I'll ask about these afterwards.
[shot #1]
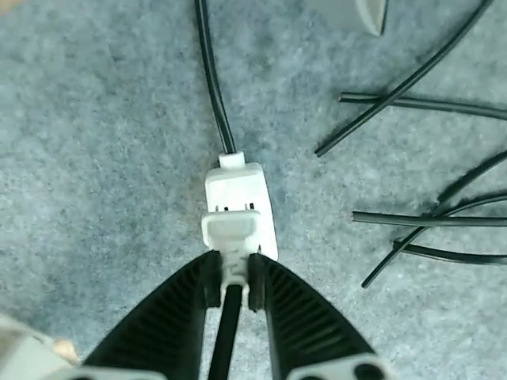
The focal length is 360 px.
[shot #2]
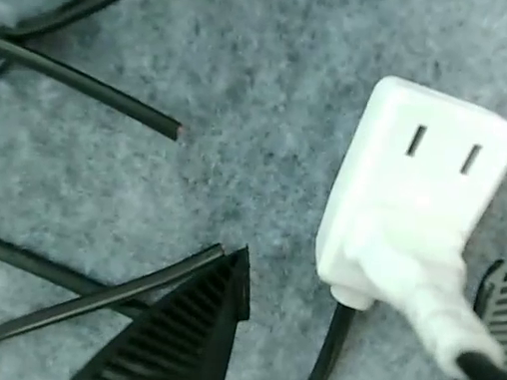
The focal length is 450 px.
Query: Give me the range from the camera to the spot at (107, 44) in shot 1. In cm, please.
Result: about 15.3 cm
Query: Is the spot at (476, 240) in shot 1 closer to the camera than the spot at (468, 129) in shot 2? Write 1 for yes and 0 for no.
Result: 0
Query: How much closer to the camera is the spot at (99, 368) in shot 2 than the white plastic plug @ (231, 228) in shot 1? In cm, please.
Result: 5.3 cm
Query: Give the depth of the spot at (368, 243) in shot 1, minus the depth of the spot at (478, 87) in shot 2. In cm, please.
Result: 9.4 cm
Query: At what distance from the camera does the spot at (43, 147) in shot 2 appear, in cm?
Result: about 12.2 cm
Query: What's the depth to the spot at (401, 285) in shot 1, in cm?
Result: about 21.0 cm
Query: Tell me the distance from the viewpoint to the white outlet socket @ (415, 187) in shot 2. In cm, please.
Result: about 9.5 cm
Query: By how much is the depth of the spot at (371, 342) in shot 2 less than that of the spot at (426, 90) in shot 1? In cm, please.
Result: 4.1 cm
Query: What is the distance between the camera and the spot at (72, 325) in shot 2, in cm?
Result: about 14.1 cm
